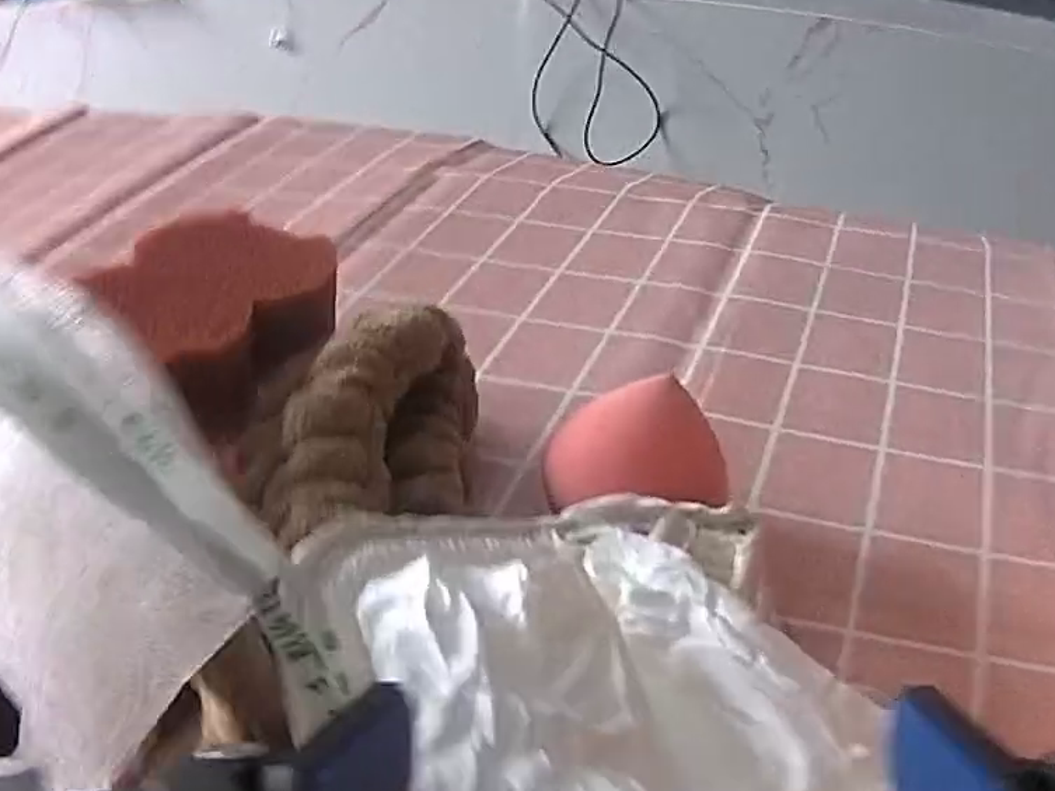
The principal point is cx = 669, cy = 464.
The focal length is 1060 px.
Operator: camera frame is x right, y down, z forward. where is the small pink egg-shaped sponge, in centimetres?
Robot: (-0.4, -0.5, 29.8)
